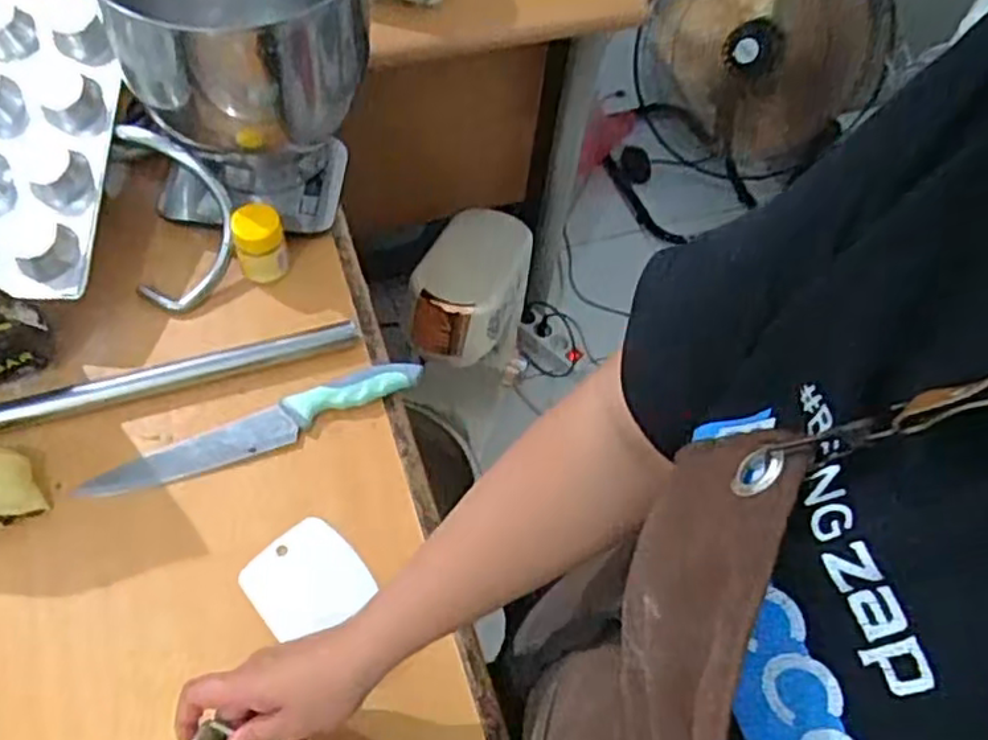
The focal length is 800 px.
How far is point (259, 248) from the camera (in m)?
0.724
